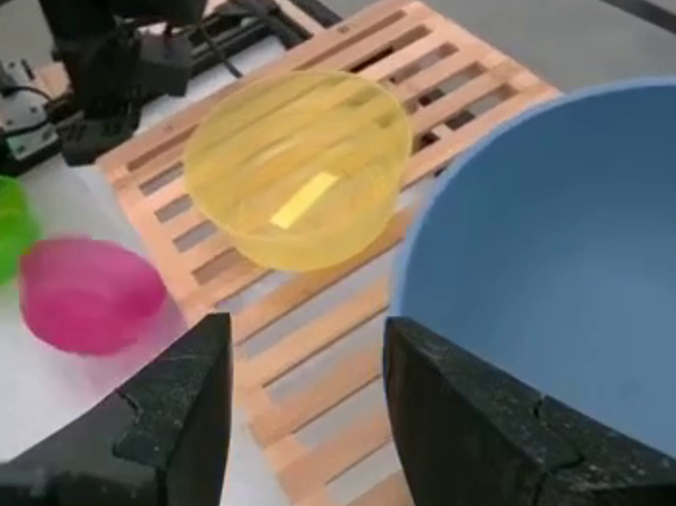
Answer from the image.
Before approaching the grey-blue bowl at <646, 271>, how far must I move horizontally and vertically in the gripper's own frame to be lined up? Right: 119 millimetres, down: 28 millimetres
